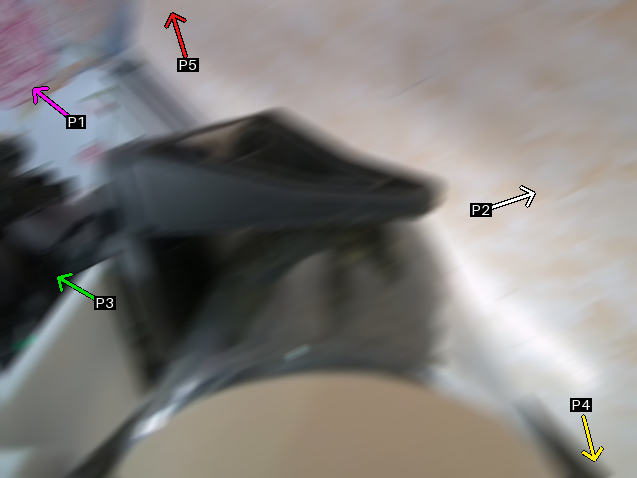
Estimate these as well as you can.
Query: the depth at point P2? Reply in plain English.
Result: I'd say 273 millimeters.
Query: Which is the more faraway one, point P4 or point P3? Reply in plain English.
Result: Point P4 is more distant.
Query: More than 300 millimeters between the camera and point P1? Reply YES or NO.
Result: YES
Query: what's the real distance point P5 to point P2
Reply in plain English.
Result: Just about 502 millimeters.
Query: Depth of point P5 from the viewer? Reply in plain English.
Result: 502 millimeters.
